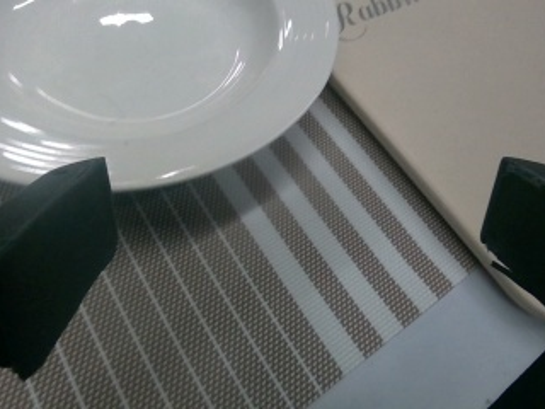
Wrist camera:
1. Order the striped placemat at pixel (x=273, y=282) and pixel (x=436, y=208) by distance to the camera: which is closest?
The striped placemat at pixel (x=273, y=282).
2. What is the depth value of pixel (x=535, y=65)?
0.248 meters.
3. Say how far the plate at pixel (x=126, y=84) is from the striped placemat at pixel (x=273, y=282).
0.127 meters.
4. In this picture, how far from the camera is the plate at pixel (x=126, y=84)?
0.194 meters.
5. Check which of pixel (x=469, y=72) and pixel (x=147, y=178) is farther from the camera.
Pixel (x=469, y=72).
6. How much distance lies between pixel (x=436, y=208) and pixel (x=147, y=178), point to point?
0.142 meters.
7. does pixel (x=235, y=152) sit further than 0.09 meters away from the lens
Yes.
